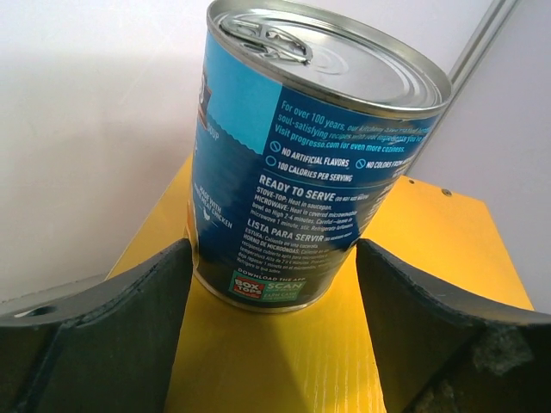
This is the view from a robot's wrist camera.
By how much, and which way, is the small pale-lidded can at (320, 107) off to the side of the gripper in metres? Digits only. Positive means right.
+0.013
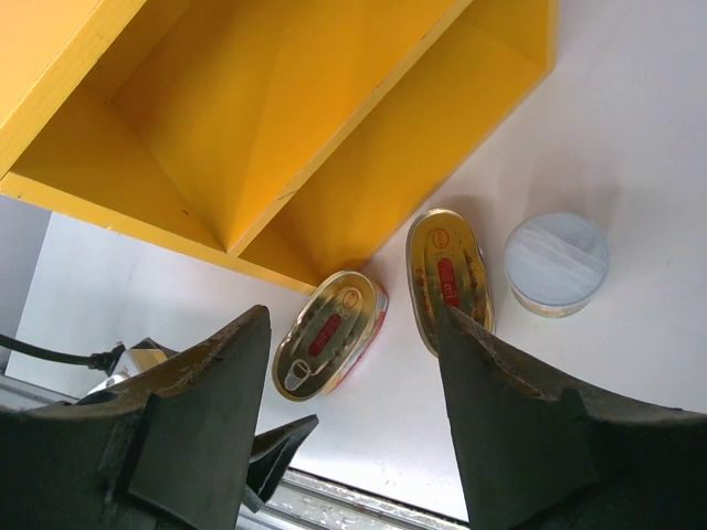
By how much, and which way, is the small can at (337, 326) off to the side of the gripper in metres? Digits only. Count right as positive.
-0.017
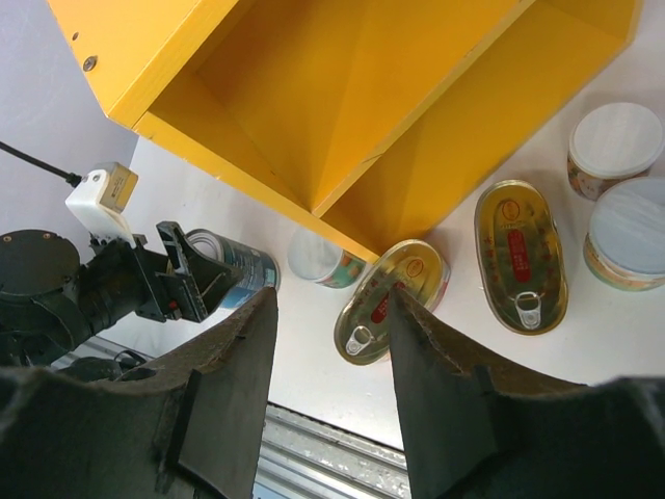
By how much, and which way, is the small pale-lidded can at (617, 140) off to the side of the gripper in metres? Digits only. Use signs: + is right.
+0.232
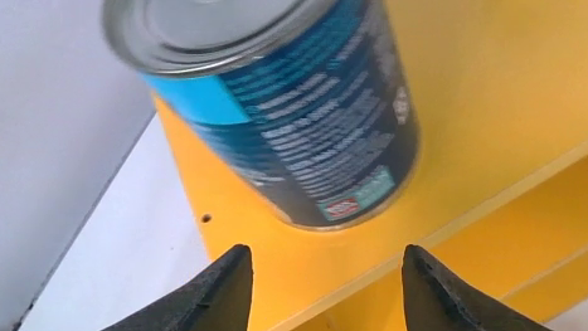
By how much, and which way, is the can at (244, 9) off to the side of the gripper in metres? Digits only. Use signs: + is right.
-0.022
